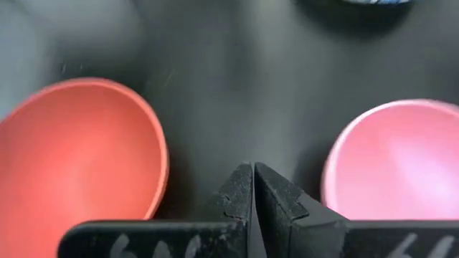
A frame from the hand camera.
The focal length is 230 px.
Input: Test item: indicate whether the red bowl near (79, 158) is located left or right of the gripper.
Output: With respect to the fingers, the red bowl near (79, 158) is located on the left.
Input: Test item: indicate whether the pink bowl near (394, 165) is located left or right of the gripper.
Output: With respect to the fingers, the pink bowl near (394, 165) is located on the right.
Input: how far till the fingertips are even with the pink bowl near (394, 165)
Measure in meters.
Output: For the fingertips to be even with the pink bowl near (394, 165), the arm must advance 0.089 meters.
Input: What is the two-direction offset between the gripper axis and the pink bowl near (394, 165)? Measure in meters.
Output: The sideways and vertical offset from the gripper's axis to the pink bowl near (394, 165) is 0.137 meters to the right and 0.044 meters down.
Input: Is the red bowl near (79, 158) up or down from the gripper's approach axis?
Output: In gripper coordinates, pointing straight at the red bowl near (79, 158) requires the gripper to move down.
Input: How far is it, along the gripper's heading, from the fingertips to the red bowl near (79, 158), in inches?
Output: The approach-axis offset between the TCP and the red bowl near (79, 158) is 4.3 inches.
